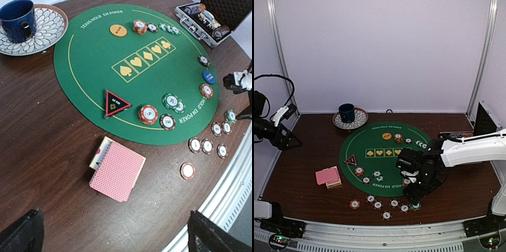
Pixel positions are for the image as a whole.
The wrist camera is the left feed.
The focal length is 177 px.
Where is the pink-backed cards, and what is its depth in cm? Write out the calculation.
Pixel: (117, 171)
Endpoints: (106, 195), (130, 149)
Apparent span = sqrt((130 - 106)^2 + (195 - 149)^2) = 52 px
Real span: about 9.2 cm
Distance = focal length * real span / apparent span = 177 * 9.2 / 52 = 31.3 cm
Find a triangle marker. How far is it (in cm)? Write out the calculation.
Pixel: (116, 103)
Endpoints: (105, 104), (130, 104)
Apparent span = 130 - 105 = 25 px
Real span: about 5.3 cm
Distance = focal length * real span / apparent span = 177 * 5.3 / 25 = 37.5 cm
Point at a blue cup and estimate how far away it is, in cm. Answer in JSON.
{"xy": [17, 20], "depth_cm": 29.4}
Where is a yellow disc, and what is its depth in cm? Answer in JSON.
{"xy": [117, 30], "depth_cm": 44.6}
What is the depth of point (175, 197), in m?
0.35
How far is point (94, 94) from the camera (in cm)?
37.6
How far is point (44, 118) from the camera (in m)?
0.34
